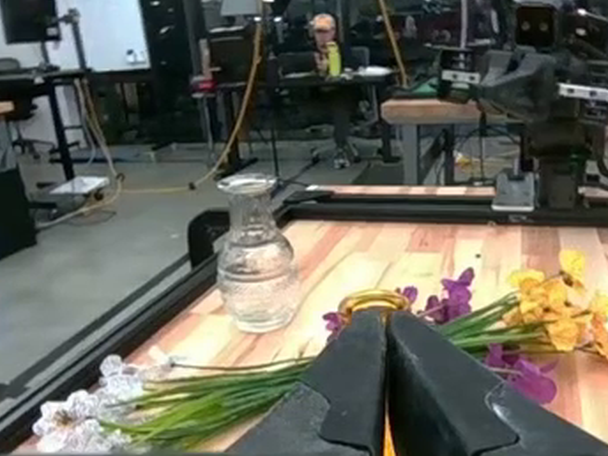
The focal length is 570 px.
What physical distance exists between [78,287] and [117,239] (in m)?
0.685

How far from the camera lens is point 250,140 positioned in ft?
14.667

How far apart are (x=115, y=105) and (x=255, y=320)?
4852mm

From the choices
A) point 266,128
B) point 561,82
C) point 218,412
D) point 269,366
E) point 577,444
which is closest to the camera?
point 577,444

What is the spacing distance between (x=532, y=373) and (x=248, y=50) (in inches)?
154.19

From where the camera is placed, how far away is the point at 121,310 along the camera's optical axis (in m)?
2.475

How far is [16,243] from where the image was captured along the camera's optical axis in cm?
333.2

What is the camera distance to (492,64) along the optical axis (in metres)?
0.584

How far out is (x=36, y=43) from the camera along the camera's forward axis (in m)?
3.575

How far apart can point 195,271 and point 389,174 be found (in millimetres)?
2010

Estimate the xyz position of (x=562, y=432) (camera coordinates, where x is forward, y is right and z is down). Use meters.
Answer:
(0.060, 0.028, 0.022)

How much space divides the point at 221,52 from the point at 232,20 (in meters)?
0.351

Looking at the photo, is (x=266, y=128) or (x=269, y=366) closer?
(x=269, y=366)

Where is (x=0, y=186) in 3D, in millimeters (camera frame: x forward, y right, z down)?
(3231, -1672, -228)

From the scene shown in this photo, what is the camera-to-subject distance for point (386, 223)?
74.9 cm

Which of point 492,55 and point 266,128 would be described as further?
point 266,128

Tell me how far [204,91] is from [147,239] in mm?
1365

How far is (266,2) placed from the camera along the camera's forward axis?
4.076 metres

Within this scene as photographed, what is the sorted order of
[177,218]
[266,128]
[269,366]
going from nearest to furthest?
[269,366] < [177,218] < [266,128]

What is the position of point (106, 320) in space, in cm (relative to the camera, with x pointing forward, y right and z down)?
(239.1, -81.1, 38.5)

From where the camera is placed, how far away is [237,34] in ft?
13.066

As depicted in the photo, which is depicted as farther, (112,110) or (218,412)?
(112,110)

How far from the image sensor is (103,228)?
3.625 meters
